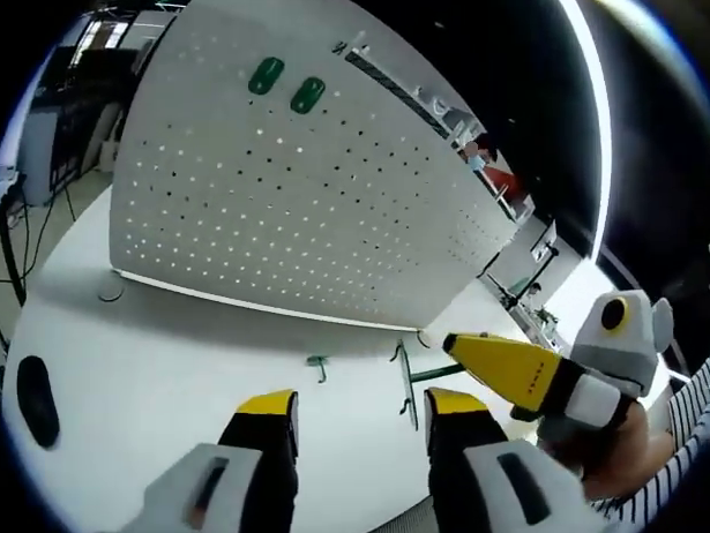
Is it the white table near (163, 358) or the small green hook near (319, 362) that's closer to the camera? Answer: the white table
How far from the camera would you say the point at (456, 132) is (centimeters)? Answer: roughly 229.6 centimeters
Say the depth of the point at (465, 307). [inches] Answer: roughly 42.1 inches
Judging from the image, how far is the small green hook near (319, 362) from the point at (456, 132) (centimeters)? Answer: roughly 283.4 centimeters
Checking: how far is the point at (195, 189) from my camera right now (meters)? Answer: roughly 0.231 meters
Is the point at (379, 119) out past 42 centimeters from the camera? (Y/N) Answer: N
